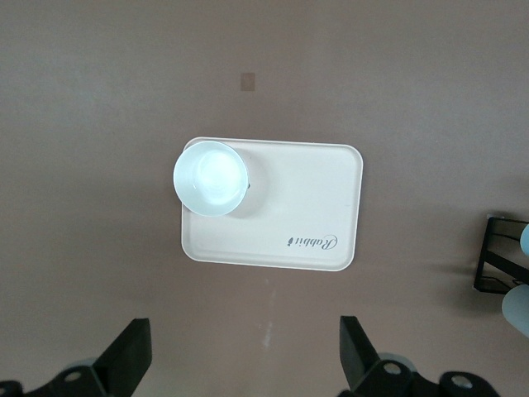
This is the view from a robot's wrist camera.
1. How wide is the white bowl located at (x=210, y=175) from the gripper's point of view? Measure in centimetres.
~11.7 cm.
